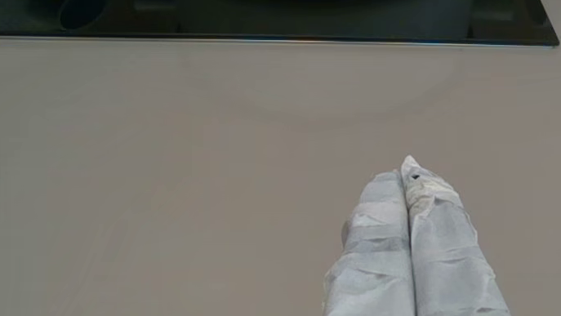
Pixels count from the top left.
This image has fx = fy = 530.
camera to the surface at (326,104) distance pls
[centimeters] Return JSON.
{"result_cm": 35.1}

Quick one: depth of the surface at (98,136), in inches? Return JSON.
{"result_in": 13.8}

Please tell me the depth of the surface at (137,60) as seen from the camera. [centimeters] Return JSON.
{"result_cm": 40.4}

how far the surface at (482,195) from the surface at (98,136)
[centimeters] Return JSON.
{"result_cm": 23.6}

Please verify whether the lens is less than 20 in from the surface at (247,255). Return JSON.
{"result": true}

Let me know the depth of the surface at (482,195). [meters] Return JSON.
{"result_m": 0.284}

